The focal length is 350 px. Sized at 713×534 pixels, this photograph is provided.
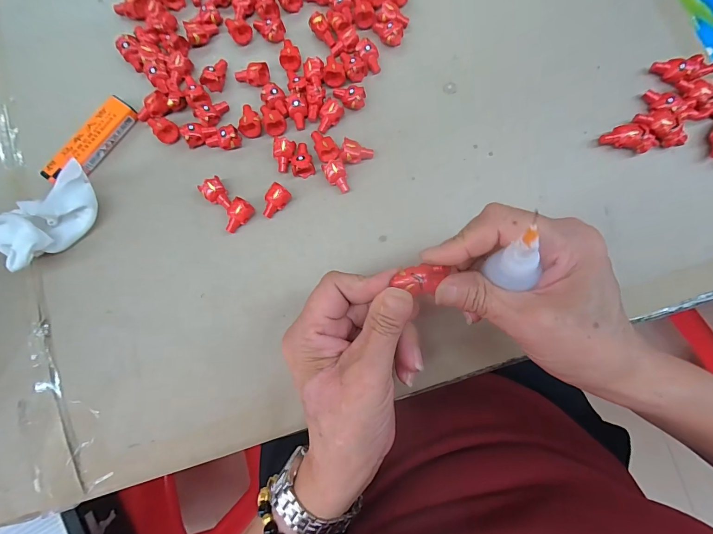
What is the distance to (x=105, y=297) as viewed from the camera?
25.3 cm

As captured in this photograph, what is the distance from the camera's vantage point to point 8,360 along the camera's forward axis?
0.247 metres

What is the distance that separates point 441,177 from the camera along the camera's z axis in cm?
26.8

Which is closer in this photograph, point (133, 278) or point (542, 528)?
point (542, 528)

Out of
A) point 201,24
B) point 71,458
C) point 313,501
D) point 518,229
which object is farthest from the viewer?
point 201,24

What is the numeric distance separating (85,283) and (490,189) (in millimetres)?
309

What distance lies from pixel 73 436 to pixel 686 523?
38.5 cm

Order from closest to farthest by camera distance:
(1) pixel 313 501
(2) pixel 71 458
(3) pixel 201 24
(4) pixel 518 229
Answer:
1. (4) pixel 518 229
2. (1) pixel 313 501
3. (2) pixel 71 458
4. (3) pixel 201 24

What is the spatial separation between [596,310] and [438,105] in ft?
0.635

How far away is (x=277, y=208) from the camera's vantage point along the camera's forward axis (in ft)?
0.854

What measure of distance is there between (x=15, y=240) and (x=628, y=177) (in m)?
0.445

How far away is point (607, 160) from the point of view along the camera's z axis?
0.881 feet

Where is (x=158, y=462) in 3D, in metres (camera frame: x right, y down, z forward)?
(-0.142, 0.140, 0.249)

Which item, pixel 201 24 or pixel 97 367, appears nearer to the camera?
pixel 97 367

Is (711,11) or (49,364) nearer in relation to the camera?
(49,364)

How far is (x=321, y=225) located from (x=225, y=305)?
94mm

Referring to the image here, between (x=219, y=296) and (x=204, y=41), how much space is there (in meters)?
0.207

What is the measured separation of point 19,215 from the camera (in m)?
0.234

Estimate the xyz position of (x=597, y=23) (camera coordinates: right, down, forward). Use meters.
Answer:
(0.200, -0.202, 0.285)

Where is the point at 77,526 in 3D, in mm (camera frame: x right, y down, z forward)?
(-319, 297, 399)

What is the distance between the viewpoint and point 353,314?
0.694 feet

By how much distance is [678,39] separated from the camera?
28.1 cm

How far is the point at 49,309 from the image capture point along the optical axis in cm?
25.6
